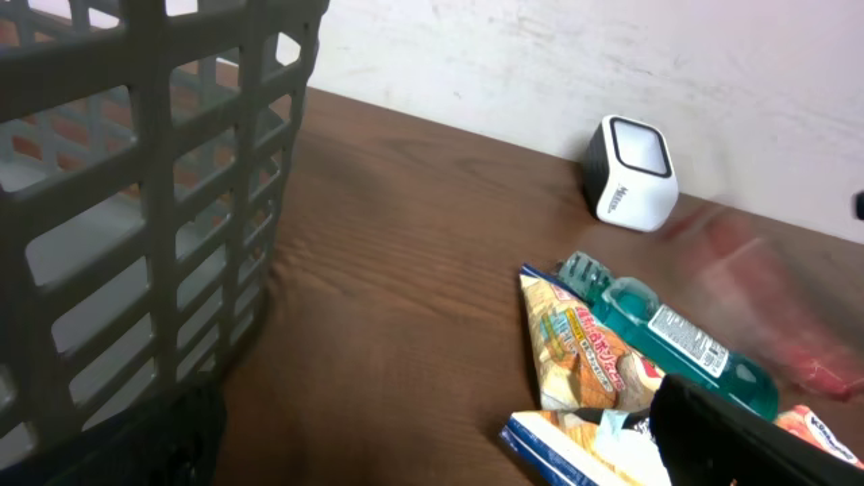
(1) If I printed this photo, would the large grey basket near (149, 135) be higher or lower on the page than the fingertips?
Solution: higher
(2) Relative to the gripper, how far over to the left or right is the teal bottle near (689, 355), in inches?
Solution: right: 7.1 in
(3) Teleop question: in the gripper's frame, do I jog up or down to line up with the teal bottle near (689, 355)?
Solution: down
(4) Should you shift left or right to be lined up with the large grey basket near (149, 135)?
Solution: left
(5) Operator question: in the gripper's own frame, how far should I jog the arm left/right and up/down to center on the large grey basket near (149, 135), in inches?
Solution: left: 2.4 in, up: 2.0 in
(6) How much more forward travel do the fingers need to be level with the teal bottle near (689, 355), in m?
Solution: 0.174 m
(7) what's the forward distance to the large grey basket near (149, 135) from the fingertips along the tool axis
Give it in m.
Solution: 0.025 m
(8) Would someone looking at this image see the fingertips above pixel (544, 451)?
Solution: yes
